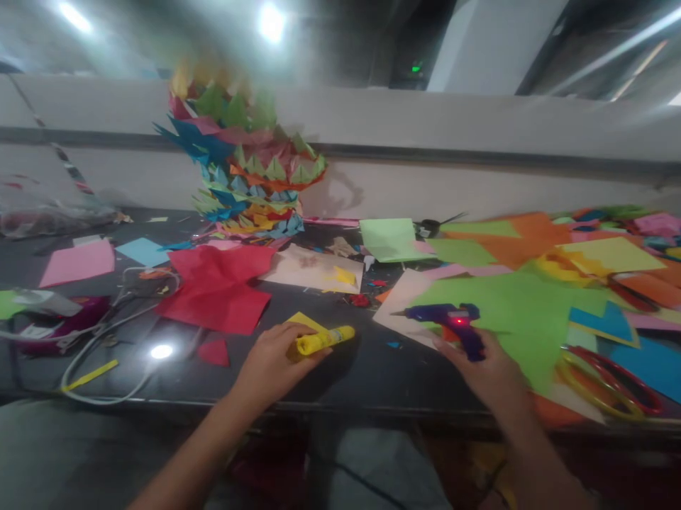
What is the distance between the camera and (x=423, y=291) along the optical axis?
450mm

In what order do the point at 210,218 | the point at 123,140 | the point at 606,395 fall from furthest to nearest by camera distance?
the point at 123,140 > the point at 210,218 > the point at 606,395

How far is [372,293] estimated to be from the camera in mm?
434

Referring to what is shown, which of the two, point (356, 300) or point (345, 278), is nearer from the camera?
point (356, 300)

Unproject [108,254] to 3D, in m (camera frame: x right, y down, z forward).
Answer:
(-0.510, 0.001, 0.458)

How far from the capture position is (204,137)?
31.3 centimetres

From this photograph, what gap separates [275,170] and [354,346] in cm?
38.5

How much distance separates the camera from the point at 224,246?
21.37 inches

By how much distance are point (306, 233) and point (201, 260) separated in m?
0.291

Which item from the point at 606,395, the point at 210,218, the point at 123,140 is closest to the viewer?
the point at 606,395

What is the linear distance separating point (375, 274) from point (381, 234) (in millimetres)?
167

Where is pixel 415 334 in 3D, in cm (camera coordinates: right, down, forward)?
(11.7, 16.7, 35.8)

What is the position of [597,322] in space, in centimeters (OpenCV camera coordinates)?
(45.1, 15.9, 42.2)

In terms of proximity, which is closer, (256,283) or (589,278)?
(256,283)

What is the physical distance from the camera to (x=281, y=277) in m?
0.448

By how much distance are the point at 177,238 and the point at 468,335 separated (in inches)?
26.38

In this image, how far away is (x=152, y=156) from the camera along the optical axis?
1.886 feet

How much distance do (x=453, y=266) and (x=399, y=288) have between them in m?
0.170

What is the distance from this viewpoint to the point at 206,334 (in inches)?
12.81

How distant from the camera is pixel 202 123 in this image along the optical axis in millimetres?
300

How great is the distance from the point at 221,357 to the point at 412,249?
0.497 metres

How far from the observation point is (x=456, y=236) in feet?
2.163

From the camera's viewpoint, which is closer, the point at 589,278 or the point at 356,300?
the point at 356,300
